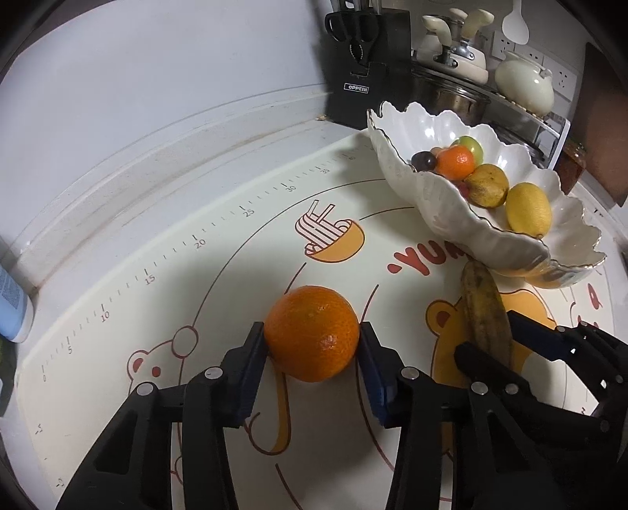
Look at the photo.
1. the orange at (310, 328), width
4.2 cm
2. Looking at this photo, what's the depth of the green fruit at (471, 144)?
21.8 cm
